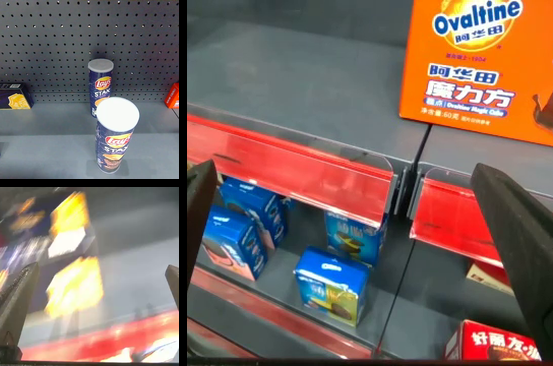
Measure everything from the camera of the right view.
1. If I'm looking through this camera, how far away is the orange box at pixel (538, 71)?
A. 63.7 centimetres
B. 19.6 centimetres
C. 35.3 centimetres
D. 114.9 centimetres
B
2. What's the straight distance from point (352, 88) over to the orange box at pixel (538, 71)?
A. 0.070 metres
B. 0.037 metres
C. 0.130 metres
C
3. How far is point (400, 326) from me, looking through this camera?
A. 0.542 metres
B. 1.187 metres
A
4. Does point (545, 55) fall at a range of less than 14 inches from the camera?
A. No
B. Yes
B
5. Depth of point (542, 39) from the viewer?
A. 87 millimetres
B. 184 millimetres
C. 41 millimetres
B
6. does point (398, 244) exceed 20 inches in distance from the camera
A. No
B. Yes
B
